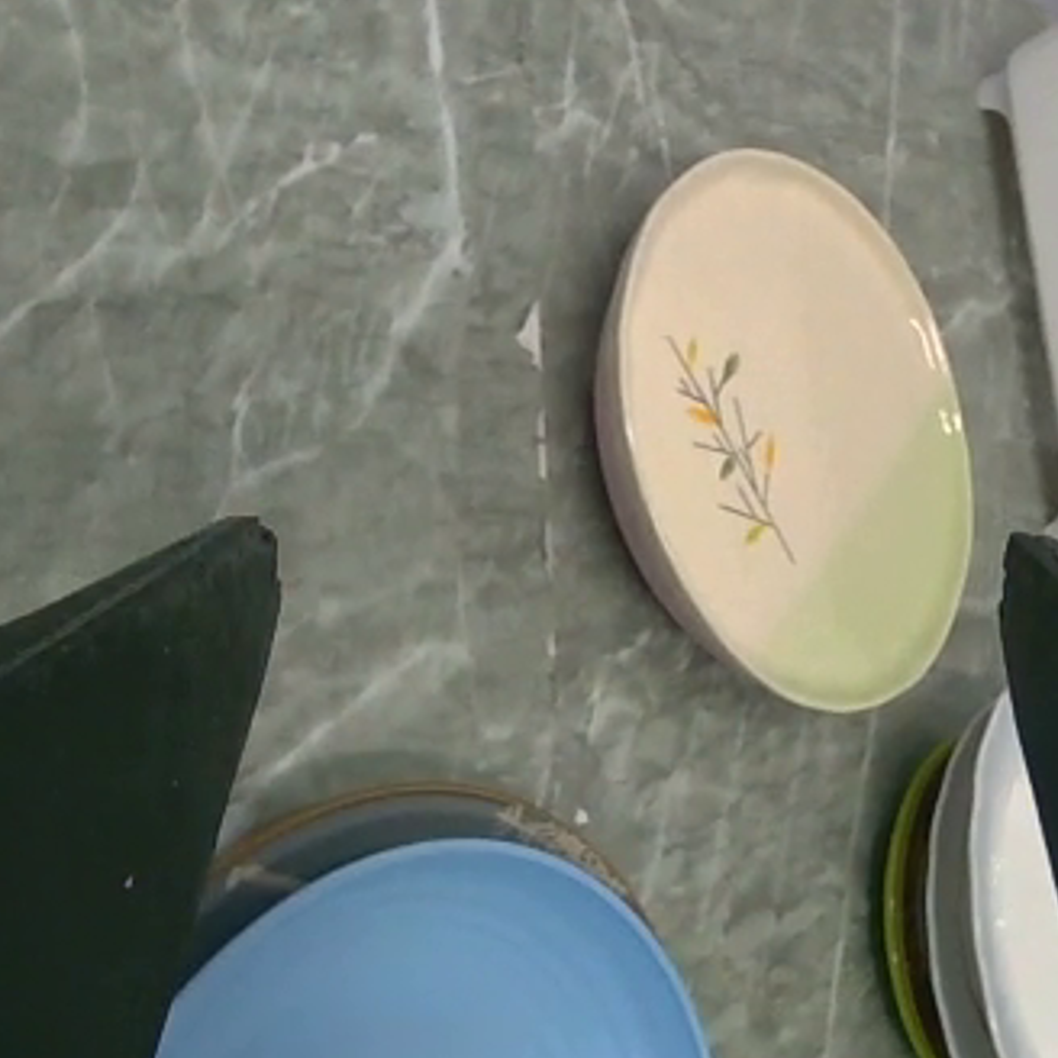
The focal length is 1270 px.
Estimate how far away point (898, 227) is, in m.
0.621
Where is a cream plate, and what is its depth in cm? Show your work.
Location: (788, 430)
Edges: (719, 156), (842, 710)
Apparent size = √((842 - 719)² + (710 - 156)²) = 567 px
True size ≈ 20.3 cm
Distance from the camera = focal length × true size / apparent size = 1270 × 20.3 / 567 = 45.5 cm
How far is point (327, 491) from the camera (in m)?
0.369
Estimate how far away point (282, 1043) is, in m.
0.308
